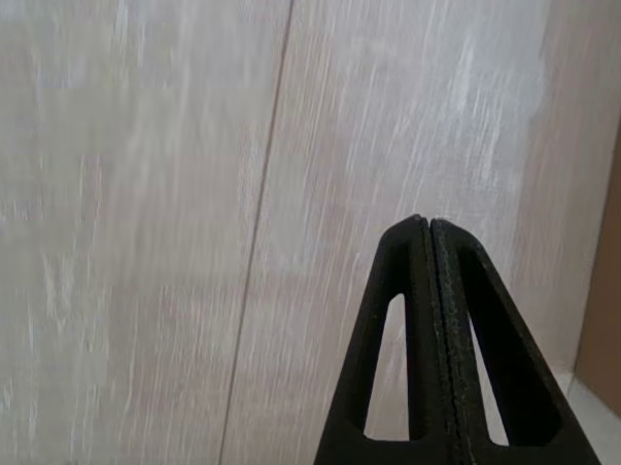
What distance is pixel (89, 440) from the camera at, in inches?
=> ~13.5 inches
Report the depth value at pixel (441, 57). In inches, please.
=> ~12.6 inches
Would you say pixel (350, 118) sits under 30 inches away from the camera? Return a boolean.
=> true
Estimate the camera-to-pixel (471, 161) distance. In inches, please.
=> ~13.3 inches
